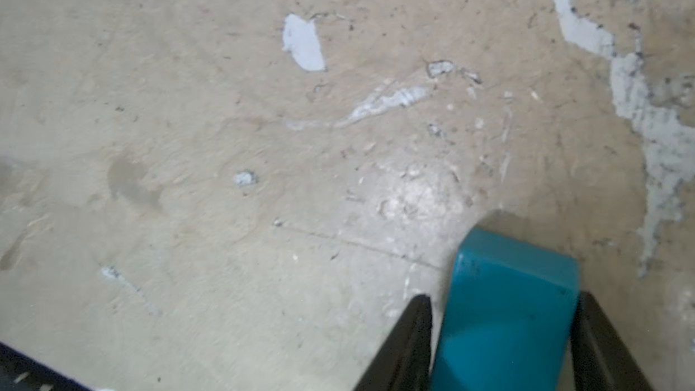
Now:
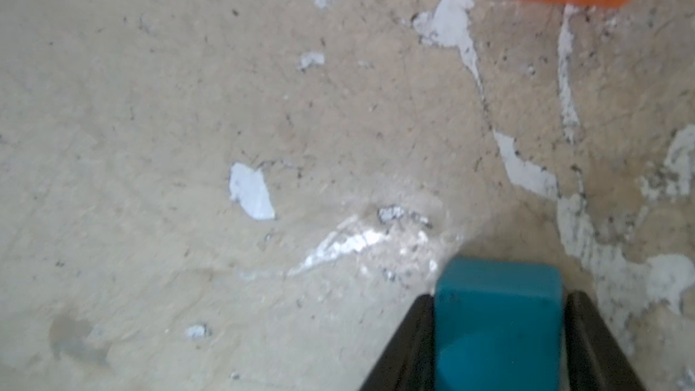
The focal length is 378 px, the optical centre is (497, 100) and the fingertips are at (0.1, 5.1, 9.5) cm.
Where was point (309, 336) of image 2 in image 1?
[352, 187]
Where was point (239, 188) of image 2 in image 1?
[292, 39]
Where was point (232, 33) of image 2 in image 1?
out of view
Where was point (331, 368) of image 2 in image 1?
[372, 220]
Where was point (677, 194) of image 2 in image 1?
out of view
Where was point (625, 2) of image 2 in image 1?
out of view
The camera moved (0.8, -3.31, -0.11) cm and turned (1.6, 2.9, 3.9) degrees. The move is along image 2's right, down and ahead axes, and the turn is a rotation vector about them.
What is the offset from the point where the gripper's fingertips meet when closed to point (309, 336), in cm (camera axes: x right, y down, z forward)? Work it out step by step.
In image 1: (352, 187)
Lens distortion: small
Without the rotation = (352, 187) rotated by (-1.6, -2.9, -3.9) degrees = (335, 211)
Shift in y = 211 - 336 = -125 px
Pixels from centre = 211 - 100 = 111 px
Depth = (focal length × move down - pixels from centre × move ahead) / shift = (378 × (-3.31) - 111 × (-0.11)) / (-125) = (-1251.18 - (-12.21)) / (-125) = -1238.97 / (-125) = 9.9 cm
Right of the camera ≈ -4.9 cm
Down from the camera ≈ 5.8 cm
Offset = (right, down, depth) - fingertips = (-4.9, 5.8, 9.9) - (0.1, 5.1, 9.5) = (-5.0, 0.7, 0.4) cm
Between the fingers? no
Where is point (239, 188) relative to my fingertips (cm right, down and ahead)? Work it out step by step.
In image 1: (292, 39)
Lens distortion: small, but non-square pixels can throw off triangulation
Depth by eye ≈ 10.9 cm
Right of the camera ≈ -7.5 cm
Down from the camera ≈ 2.4 cm
Offset = (right, down, depth) - fingertips = (-7.5, 2.4, 10.9) - (0.1, 5.1, 9.5) = (-7.6, -2.7, 1.4) cm
Between the fingers? no
